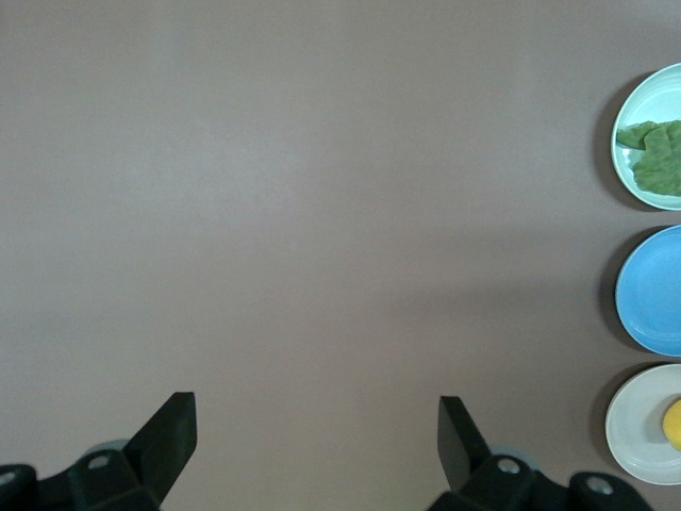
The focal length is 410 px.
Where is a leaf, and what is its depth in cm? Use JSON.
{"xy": [658, 167], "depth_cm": 57.4}
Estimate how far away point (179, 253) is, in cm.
63.0
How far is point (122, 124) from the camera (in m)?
0.606
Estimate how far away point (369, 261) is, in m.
0.624
